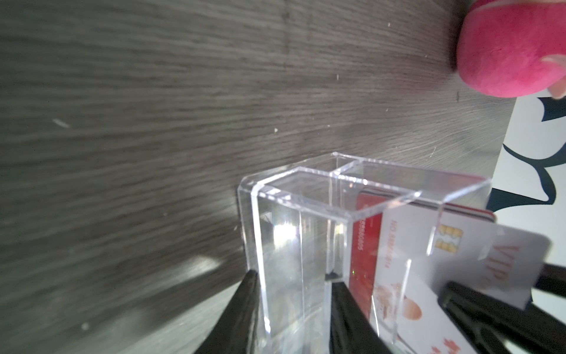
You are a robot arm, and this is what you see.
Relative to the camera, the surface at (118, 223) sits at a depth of 0.07 m.
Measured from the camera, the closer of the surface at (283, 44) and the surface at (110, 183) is the surface at (110, 183).
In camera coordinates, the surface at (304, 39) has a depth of 0.09 m.
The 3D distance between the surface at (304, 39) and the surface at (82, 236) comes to 0.11 m.
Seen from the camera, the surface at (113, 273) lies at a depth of 0.07 m.
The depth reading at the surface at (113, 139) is 0.06 m.
